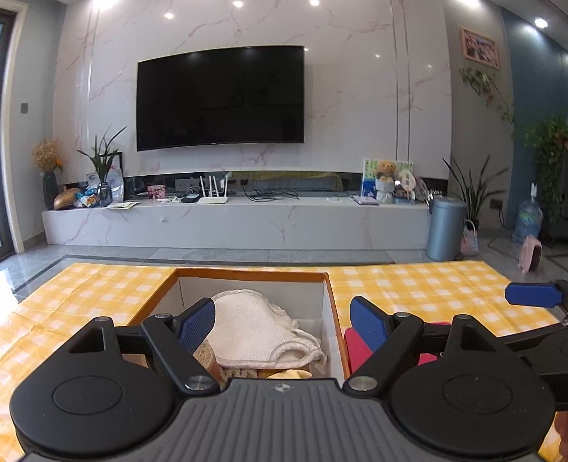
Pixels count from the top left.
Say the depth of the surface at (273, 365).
0.26 metres.
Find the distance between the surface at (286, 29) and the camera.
1.54 metres.
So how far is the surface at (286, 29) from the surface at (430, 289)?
1.83 metres.
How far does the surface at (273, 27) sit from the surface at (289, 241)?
1.46 metres.
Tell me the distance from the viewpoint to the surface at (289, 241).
1.74 metres.
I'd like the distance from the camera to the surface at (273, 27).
1.54 metres.
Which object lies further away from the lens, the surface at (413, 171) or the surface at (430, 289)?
The surface at (413, 171).
